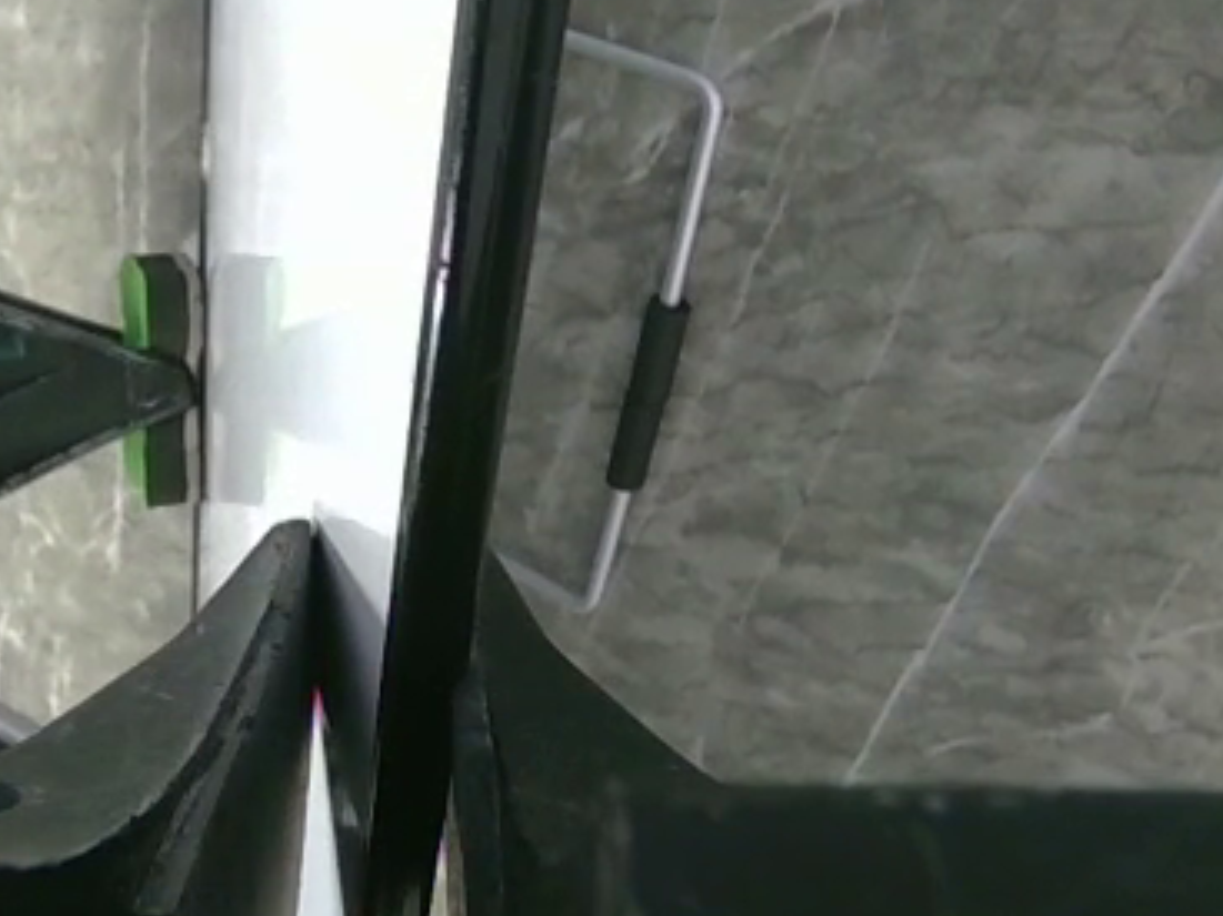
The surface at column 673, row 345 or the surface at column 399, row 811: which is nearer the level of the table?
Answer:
the surface at column 673, row 345
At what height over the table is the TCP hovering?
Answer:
17.1 cm
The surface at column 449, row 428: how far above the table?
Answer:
20.0 cm
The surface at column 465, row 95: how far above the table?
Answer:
19.8 cm
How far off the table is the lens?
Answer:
26.5 cm
